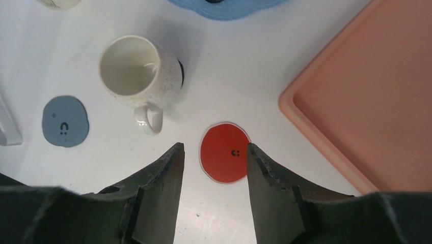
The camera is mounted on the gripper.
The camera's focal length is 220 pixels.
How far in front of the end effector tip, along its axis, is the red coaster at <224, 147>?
9.3 centimetres
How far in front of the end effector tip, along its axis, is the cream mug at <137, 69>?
18.5 centimetres
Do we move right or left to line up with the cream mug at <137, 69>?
left
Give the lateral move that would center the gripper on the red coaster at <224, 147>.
right by 1.2 centimetres
